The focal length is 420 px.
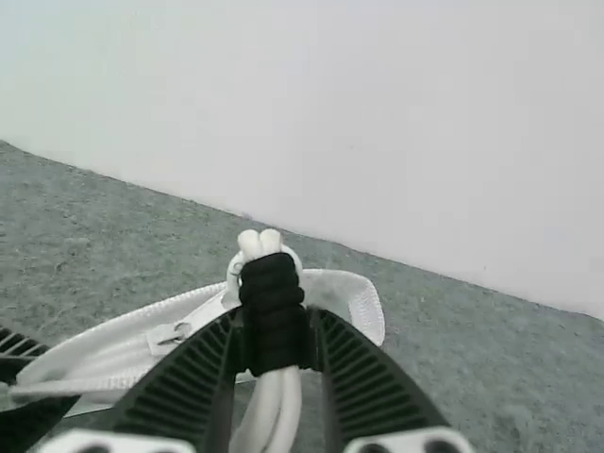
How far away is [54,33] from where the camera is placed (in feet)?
1.449

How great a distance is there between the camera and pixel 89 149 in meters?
0.506

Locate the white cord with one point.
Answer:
(275, 411)

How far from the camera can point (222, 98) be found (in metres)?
0.469

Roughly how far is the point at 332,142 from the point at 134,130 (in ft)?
0.751

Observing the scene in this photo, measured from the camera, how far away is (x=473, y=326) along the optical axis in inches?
19.73

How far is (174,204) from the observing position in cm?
52.2

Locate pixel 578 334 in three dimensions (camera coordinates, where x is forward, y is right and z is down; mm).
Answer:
(558, 350, 141)

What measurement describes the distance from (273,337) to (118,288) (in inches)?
12.06

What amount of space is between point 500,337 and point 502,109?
25.9 centimetres

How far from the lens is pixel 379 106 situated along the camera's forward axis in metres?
0.463

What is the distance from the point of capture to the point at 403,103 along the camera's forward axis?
460mm

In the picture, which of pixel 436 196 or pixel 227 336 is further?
pixel 436 196

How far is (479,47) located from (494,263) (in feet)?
0.886

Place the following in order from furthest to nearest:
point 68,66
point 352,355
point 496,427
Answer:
point 68,66
point 496,427
point 352,355

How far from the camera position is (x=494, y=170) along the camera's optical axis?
19.35 inches

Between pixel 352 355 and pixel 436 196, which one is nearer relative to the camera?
pixel 352 355

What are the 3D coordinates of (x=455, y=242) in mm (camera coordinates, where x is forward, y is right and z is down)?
(543, 184, 19)
